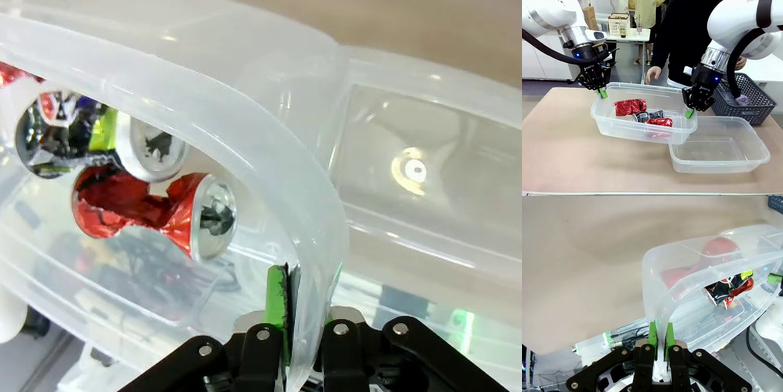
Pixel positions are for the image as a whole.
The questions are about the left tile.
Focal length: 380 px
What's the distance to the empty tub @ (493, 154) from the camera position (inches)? 9.2 in.
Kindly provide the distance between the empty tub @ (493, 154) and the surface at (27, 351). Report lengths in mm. 3699 mm.
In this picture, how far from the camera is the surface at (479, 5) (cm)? 18.3 cm.
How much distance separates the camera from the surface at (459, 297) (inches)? 12.9 in.
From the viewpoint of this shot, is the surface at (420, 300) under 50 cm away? Yes.
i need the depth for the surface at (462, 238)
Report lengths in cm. 29.0 cm.
